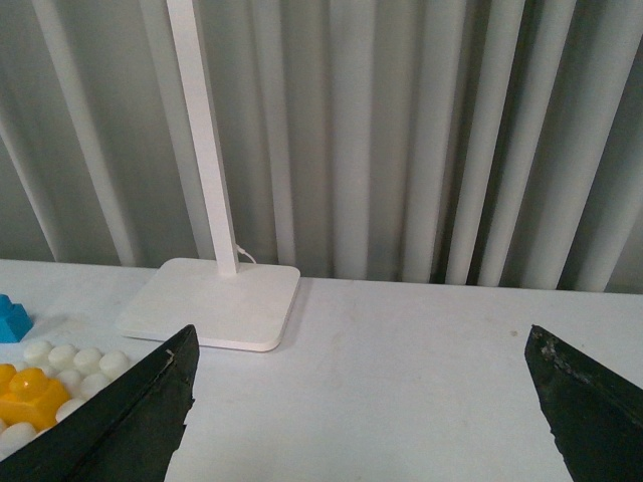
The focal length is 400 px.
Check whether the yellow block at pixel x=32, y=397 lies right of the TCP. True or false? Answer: false
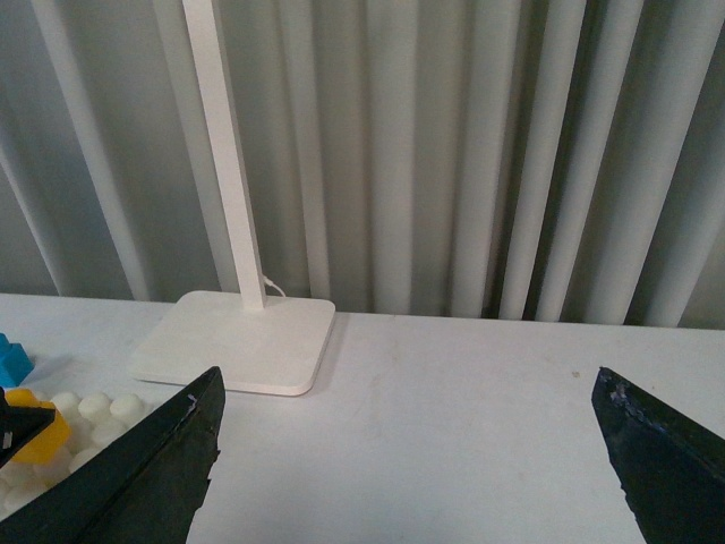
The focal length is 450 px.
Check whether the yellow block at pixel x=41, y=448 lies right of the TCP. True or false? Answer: false
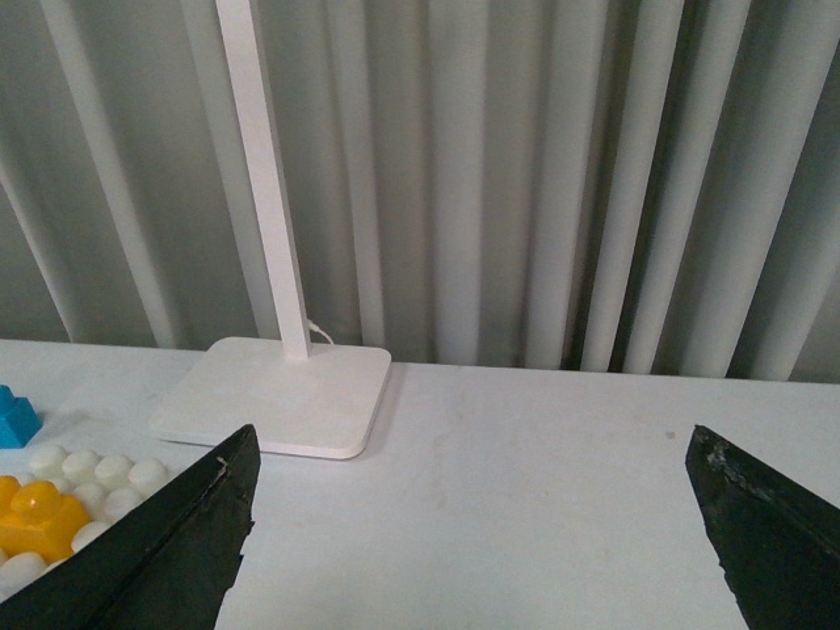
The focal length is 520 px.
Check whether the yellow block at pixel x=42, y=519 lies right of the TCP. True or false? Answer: false
